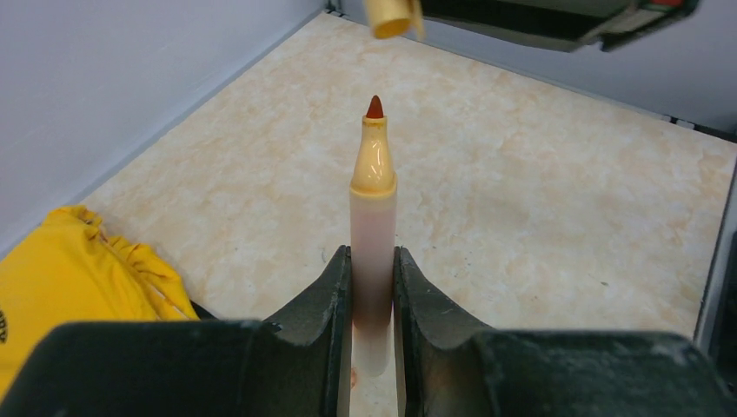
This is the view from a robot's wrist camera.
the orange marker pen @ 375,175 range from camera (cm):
10.7
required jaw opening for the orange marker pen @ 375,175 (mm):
13
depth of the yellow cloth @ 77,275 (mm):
390
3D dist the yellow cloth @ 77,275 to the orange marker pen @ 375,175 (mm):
429
